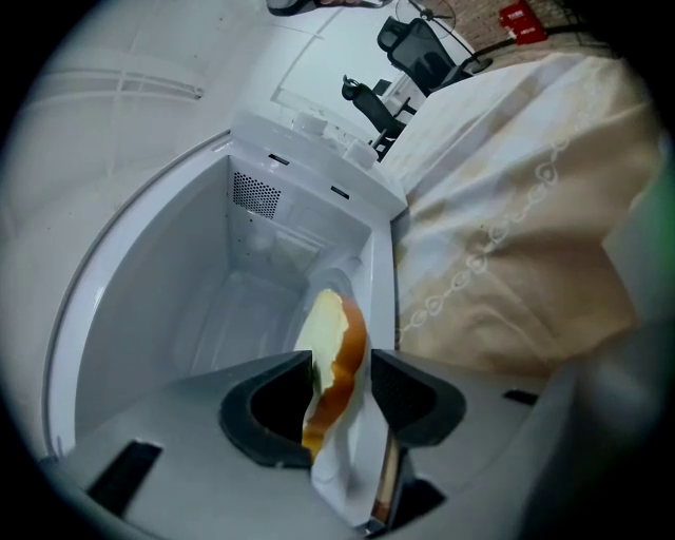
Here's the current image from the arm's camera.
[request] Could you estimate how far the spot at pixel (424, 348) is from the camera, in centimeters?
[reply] roughly 12.5 cm
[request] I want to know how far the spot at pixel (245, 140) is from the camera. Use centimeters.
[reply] roughly 12.8 cm
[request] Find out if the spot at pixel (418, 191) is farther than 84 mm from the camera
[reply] yes
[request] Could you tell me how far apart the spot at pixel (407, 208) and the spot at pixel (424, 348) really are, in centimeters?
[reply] roughly 18.4 cm
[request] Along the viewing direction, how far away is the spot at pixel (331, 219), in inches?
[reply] roughly 7.2 in
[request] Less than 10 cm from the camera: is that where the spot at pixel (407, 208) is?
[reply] no
